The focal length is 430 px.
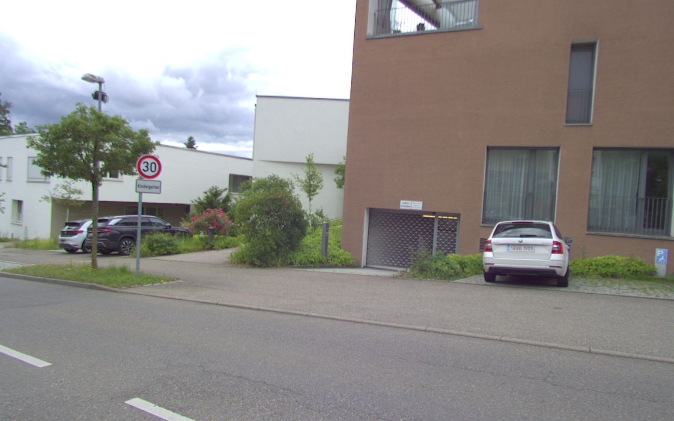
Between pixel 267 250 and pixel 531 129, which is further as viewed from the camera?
pixel 531 129

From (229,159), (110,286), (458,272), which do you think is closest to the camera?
(110,286)

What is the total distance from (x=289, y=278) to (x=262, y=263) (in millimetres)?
2702

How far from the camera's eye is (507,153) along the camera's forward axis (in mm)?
14918

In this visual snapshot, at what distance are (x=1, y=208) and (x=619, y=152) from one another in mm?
38414

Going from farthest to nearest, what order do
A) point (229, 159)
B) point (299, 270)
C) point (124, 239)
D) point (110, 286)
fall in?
1. point (229, 159)
2. point (124, 239)
3. point (299, 270)
4. point (110, 286)

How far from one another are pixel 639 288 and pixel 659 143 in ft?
19.0

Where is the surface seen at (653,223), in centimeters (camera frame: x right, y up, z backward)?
(950, -38, -1321)

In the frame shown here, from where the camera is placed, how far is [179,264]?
1470cm

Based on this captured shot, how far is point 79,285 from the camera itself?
10019mm

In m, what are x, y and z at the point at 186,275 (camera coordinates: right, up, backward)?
(-4.21, -1.78, -12.02)

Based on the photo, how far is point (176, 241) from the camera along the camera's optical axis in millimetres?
18769

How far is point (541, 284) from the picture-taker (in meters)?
9.92

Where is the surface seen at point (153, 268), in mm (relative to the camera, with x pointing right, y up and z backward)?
(-5904, -1812, -13721)

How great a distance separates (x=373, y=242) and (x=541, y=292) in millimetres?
8971

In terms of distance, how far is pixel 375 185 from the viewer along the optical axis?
16.0 m

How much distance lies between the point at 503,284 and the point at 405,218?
963cm

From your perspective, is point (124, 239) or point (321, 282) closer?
point (321, 282)

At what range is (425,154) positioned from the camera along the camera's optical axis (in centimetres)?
1531

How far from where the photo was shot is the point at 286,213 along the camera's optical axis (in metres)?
13.7

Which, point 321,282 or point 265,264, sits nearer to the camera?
point 321,282

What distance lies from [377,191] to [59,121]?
33.1 ft

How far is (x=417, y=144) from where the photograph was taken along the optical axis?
15.4m
